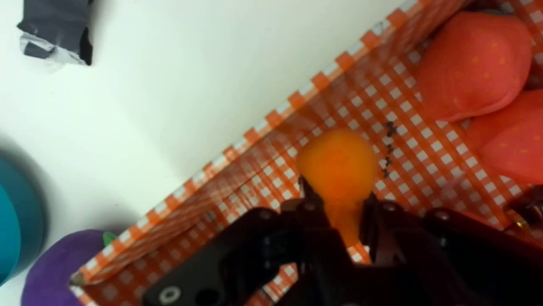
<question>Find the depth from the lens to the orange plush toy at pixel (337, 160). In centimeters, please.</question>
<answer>Close to 15.2 cm.</answer>
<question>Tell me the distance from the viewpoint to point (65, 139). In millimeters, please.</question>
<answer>Around 229 mm.</answer>
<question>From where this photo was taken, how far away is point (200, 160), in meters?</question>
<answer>It's about 0.222 m away.</answer>
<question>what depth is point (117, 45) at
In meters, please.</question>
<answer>Looks like 0.214 m.</answer>
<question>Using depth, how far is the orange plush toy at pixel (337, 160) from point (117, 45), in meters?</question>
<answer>About 0.171 m, straight-line.</answer>
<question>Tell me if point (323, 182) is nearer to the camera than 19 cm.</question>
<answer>yes</answer>
